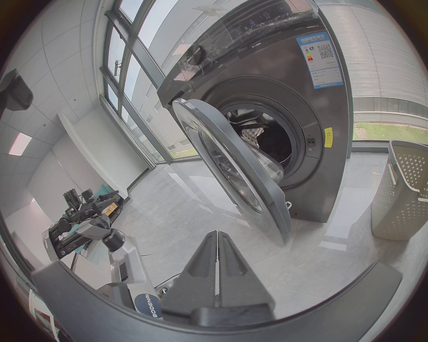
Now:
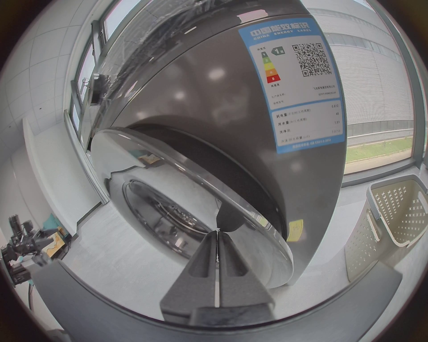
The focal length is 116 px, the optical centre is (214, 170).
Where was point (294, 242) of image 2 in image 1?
[329, 148]
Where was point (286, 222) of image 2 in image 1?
[322, 131]
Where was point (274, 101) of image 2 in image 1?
[310, 67]
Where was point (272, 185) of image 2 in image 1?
[313, 104]
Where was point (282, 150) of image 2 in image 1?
[315, 87]
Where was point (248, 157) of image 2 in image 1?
[301, 90]
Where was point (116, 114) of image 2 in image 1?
[218, 69]
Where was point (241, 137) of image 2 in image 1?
[298, 81]
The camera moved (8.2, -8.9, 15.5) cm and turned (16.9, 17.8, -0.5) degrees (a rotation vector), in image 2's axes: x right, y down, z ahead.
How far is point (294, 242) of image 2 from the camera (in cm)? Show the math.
Same point in image 1: (329, 148)
Lens distortion: too large to triangulate
Depth by eye ≈ 14.7 cm
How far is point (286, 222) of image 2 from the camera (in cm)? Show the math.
Same point in image 1: (322, 131)
Lens distortion: too large to triangulate
Depth by eye ≈ 13.4 cm
